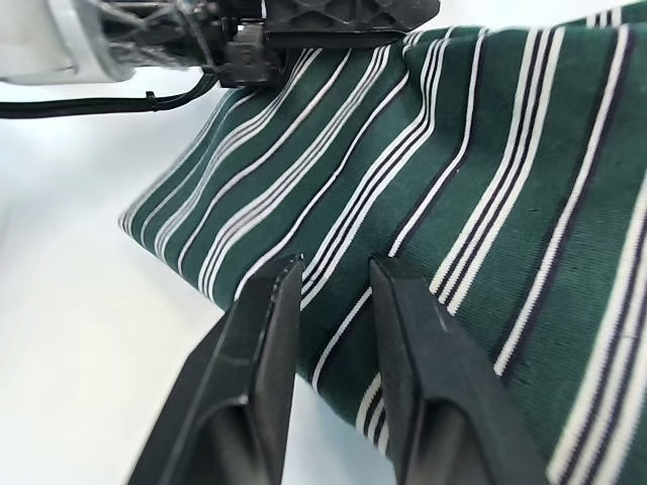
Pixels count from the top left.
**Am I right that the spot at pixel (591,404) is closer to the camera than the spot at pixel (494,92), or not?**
Yep

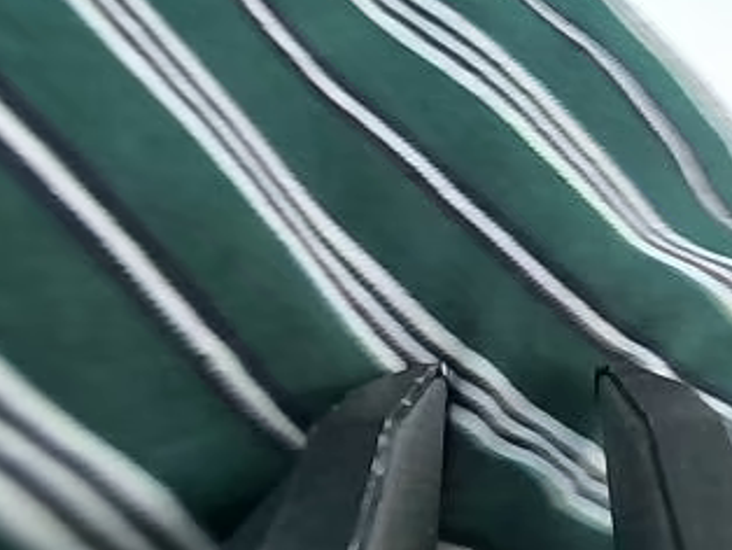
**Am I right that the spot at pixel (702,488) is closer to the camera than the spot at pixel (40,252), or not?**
Yep

